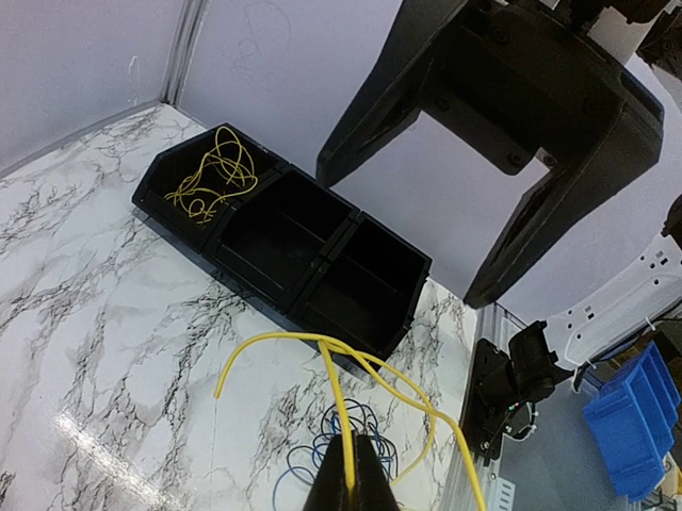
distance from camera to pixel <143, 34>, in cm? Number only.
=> 45.2
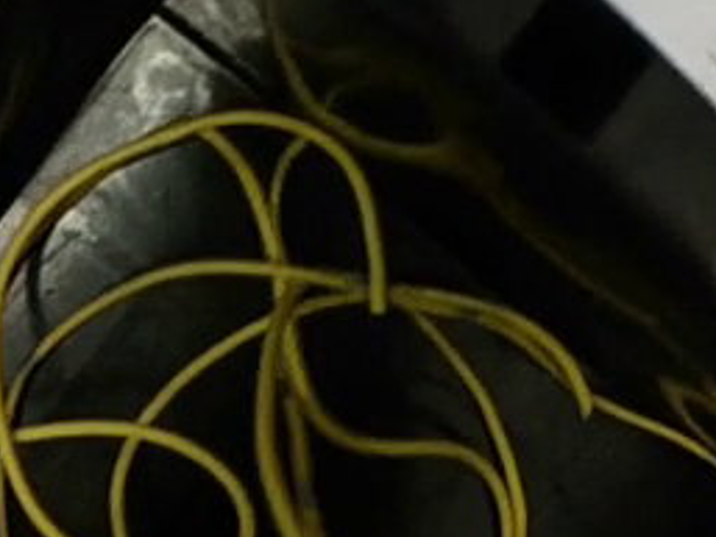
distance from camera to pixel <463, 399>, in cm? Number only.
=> 13.0
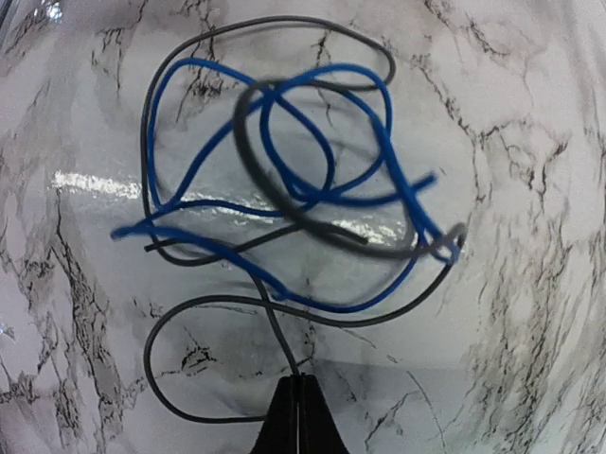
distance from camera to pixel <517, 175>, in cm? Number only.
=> 9.4
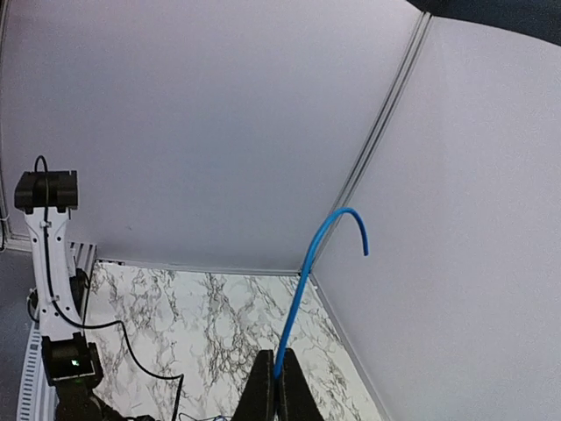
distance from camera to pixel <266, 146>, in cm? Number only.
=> 80.4
